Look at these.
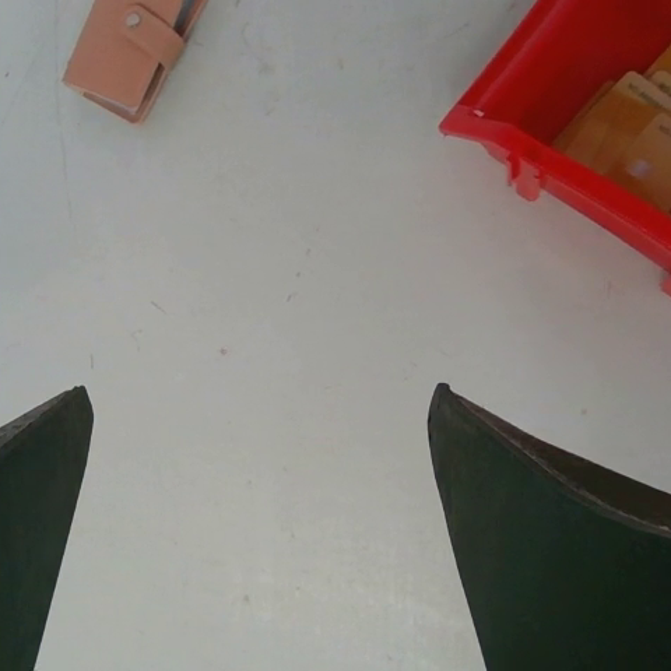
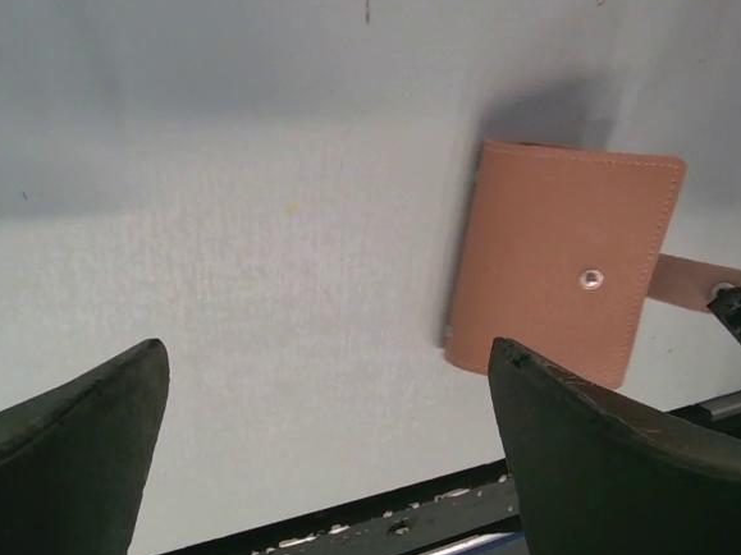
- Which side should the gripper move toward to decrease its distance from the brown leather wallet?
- right
